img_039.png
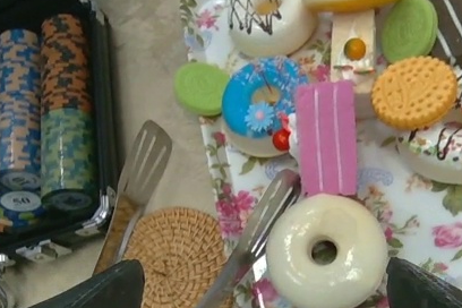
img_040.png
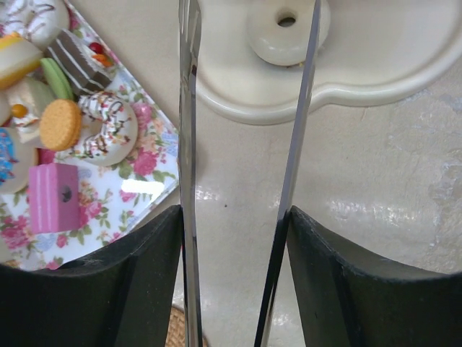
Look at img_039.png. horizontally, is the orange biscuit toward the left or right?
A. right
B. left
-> A
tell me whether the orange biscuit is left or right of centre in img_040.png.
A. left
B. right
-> A
